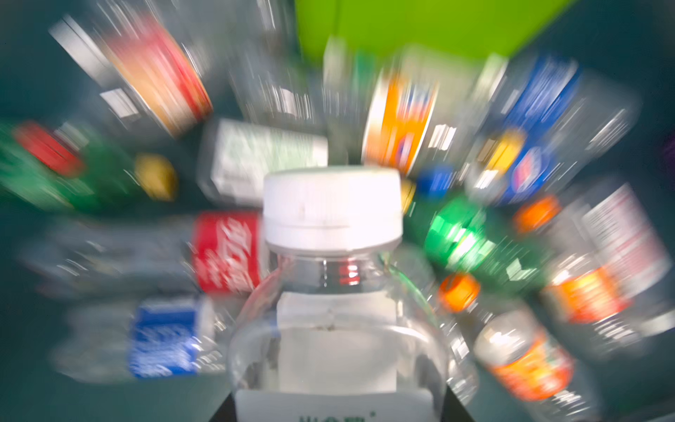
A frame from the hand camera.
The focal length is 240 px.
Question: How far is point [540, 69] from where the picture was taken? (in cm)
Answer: 24.9 cm

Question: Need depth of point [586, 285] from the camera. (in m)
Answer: 0.228 m

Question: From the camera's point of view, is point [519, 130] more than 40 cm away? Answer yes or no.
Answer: no

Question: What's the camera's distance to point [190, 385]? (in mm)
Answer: 218 mm

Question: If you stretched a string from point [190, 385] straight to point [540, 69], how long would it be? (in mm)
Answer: 457 mm

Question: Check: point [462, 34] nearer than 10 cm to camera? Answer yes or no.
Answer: no

